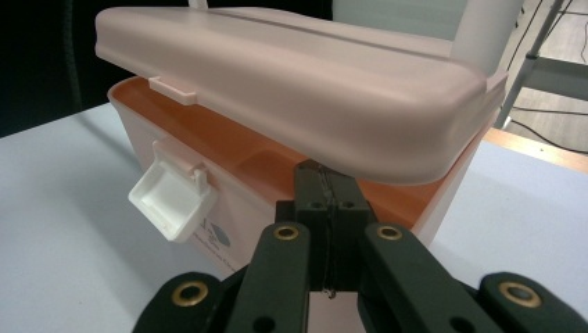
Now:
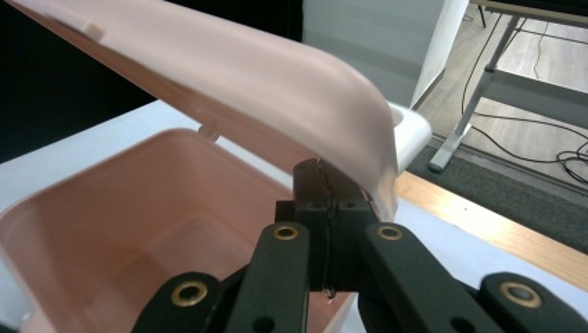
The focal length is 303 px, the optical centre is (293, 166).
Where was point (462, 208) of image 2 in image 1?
[538, 149]
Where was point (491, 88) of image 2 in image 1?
[533, 76]
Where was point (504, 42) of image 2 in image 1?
[547, 25]
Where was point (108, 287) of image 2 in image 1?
hidden
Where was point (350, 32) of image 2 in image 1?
[381, 29]
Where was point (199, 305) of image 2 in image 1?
on the gripper
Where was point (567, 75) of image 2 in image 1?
out of view
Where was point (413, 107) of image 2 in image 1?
hidden
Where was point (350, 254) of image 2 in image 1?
on the gripper
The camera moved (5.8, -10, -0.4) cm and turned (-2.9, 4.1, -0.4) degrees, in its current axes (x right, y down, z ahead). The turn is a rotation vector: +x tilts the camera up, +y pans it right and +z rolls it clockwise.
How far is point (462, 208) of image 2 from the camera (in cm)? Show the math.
In image 1: (538, 149)
Lens distortion: small
Without the rotation = (538, 149) rotated by (2.9, -4.1, 0.4) degrees = (505, 136)
Disparity in y = 136 - 208 = -72 px
Pixels from centre = 136 - 166 = -30 px
Depth = (focal length * move down - pixels from centre * move ahead) / disparity = (303 * (-10) - (-30) * (-0.4)) / (-72) = (-3030 - 12) / (-72) = -3042 / (-72) = 42.2 cm
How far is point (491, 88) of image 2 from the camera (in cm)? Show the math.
In image 1: (533, 76)
Lens distortion: small
Without the rotation = (533, 76) rotated by (2.9, -4.1, 0.4) degrees = (504, 66)
Disparity in y = 66 - 88 = -22 px
Pixels from centre = 66 - 166 = -100 px
Depth = (focal length * move down - pixels from centre * move ahead) / disparity = (303 * (-10) - (-100) * (-0.4)) / (-22) = (-3030 - 40) / (-22) = -3070 / (-22) = 139.5 cm
